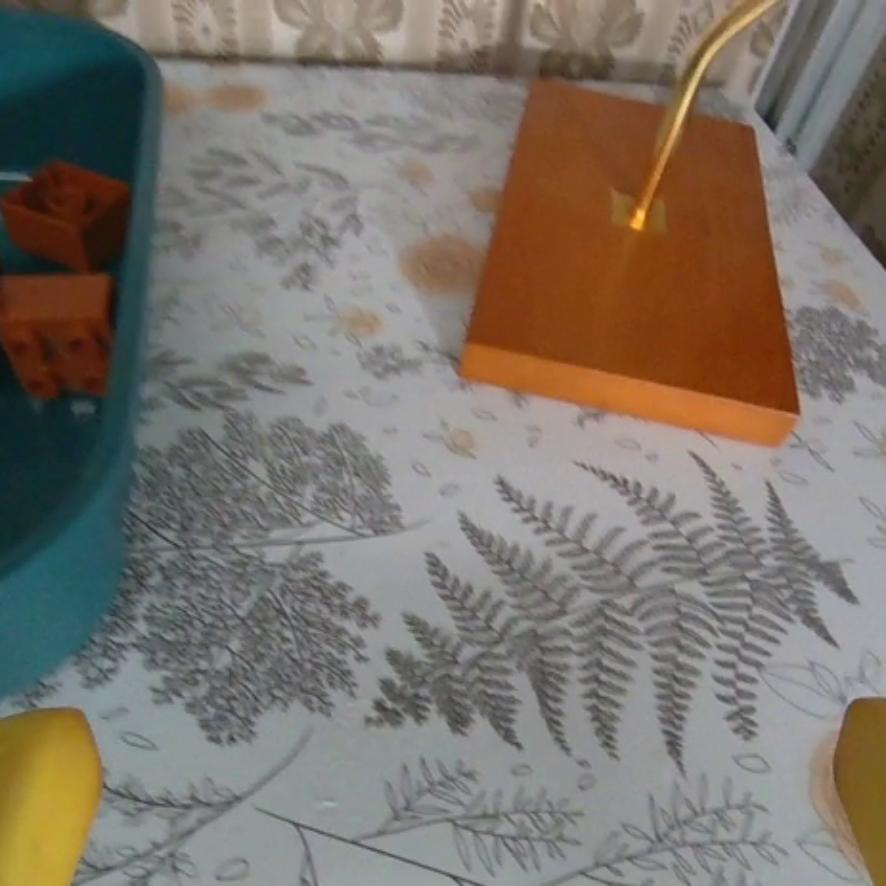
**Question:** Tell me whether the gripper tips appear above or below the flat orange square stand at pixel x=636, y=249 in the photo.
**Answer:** Below

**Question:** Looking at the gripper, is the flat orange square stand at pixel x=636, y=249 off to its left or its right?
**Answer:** Right

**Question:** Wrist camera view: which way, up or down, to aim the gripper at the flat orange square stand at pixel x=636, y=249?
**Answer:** Up

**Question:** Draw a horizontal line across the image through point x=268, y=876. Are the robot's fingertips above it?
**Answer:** Yes

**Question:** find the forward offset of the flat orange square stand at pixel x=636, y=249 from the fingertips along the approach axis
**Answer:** Around 10 inches

